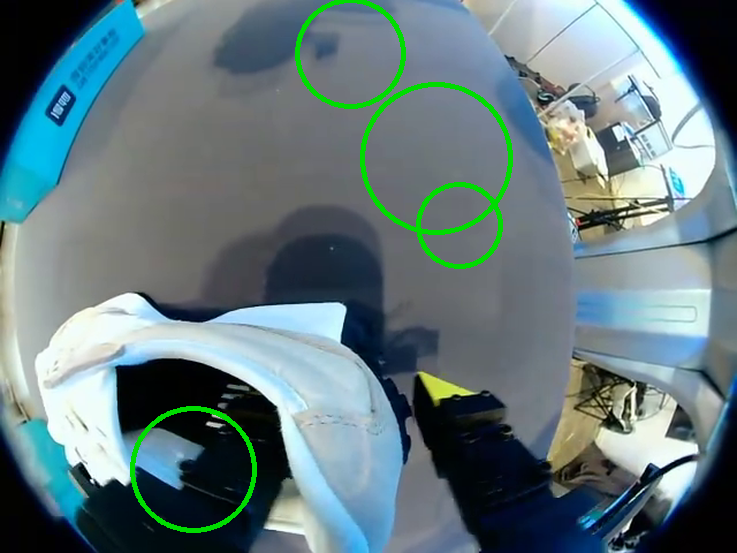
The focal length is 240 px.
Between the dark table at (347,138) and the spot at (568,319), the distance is 0.265 m.
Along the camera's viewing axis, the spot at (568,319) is 0.186 m out.
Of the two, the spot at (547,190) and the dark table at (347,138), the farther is the spot at (547,190).
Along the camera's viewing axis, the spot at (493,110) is 0.179 m out.
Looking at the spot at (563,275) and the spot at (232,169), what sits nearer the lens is the spot at (232,169).
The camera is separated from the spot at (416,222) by 0.158 m.
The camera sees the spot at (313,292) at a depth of 0.145 m.
